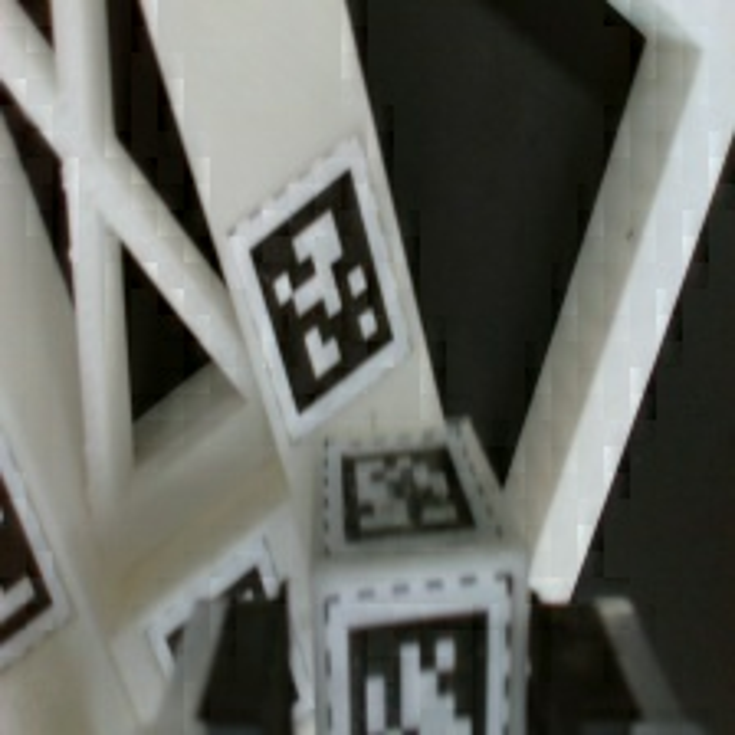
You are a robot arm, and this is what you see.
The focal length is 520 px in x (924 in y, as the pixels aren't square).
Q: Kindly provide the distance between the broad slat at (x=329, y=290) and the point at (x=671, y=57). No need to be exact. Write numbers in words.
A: Fifteen centimetres
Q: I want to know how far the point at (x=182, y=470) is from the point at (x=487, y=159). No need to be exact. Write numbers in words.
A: Thirteen centimetres
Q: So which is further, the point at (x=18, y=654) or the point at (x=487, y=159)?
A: The point at (x=487, y=159)
